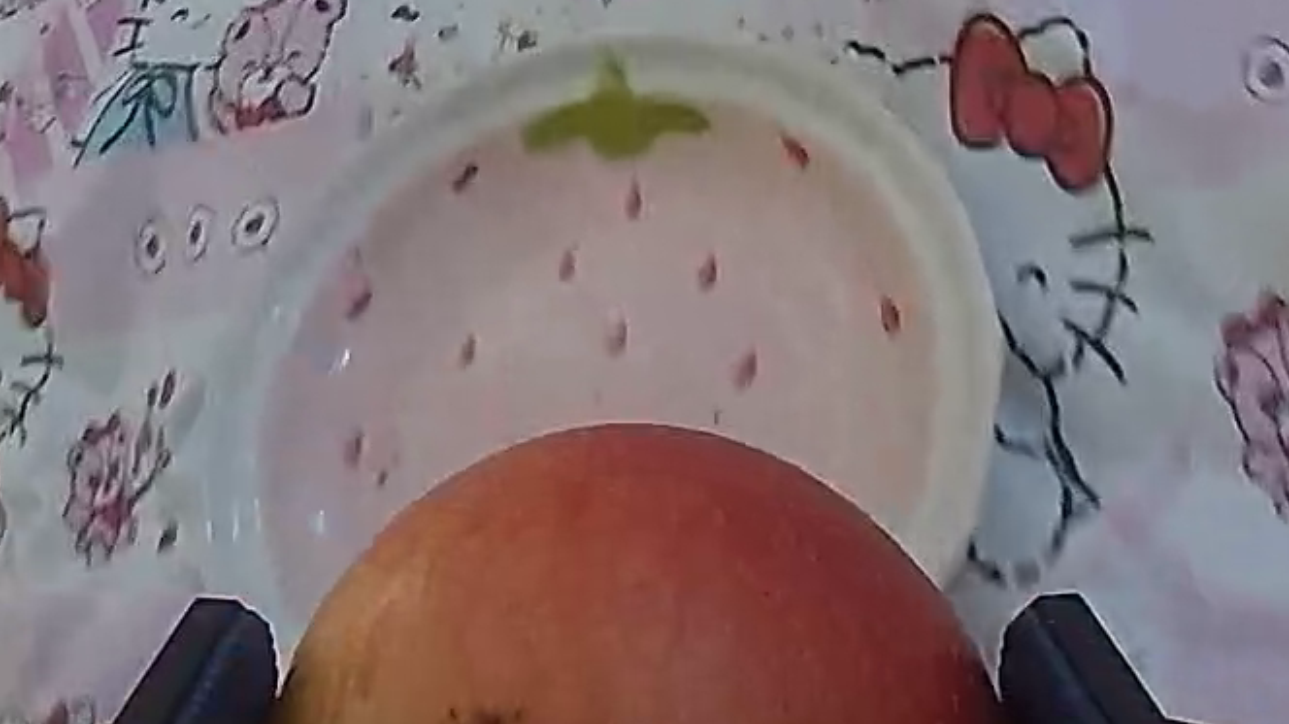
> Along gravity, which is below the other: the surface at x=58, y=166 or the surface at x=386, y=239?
The surface at x=386, y=239
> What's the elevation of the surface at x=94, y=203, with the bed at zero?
19 millimetres
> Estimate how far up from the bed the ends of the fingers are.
107 millimetres
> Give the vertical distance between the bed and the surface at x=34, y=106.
29 millimetres
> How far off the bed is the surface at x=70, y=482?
0 millimetres
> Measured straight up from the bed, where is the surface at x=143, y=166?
17 millimetres
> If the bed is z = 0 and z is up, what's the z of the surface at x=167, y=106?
21 millimetres
